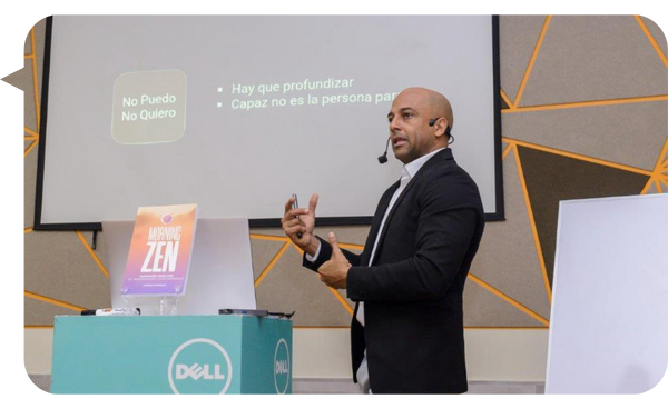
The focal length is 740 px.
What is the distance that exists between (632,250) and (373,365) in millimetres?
986

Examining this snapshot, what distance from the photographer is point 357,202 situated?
3584mm

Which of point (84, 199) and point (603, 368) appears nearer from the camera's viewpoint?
point (603, 368)

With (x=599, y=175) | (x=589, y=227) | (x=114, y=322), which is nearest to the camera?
(x=114, y=322)

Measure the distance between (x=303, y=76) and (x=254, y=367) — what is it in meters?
1.98

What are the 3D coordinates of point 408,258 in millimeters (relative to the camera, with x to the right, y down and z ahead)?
(222, 162, 2225)

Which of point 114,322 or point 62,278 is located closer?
point 114,322

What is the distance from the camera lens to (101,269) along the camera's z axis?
3822 mm

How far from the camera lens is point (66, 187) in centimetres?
390

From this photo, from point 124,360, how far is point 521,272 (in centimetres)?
195

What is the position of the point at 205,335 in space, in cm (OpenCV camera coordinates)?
(-36, 37, 208)

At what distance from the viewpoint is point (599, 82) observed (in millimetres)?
3420

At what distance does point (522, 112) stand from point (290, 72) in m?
1.17

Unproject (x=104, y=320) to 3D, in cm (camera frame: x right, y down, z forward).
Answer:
(-67, 34, 217)

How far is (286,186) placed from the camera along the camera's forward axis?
3.67m

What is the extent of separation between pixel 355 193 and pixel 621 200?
1.36m

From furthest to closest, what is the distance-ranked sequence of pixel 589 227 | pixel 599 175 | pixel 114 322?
pixel 599 175, pixel 589 227, pixel 114 322

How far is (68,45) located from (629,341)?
10.5 ft

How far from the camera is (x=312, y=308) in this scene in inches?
142

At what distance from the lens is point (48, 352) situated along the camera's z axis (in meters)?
3.80

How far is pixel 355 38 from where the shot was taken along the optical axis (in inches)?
146

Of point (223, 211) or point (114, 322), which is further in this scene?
point (223, 211)

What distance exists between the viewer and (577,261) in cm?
260
